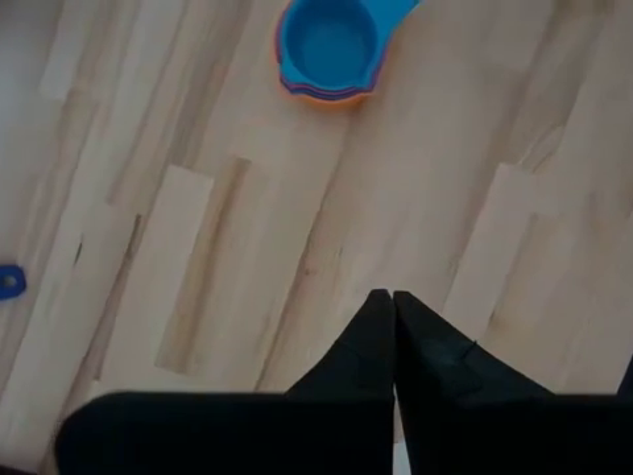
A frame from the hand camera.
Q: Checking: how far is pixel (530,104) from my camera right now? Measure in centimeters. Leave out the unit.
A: 36.8
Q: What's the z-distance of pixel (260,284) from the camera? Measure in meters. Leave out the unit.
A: 0.390
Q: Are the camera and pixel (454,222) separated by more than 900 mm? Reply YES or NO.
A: NO
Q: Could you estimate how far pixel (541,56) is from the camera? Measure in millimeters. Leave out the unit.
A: 363
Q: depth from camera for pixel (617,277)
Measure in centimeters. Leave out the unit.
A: 37.9
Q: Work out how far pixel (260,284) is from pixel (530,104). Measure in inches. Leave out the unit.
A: 11.5
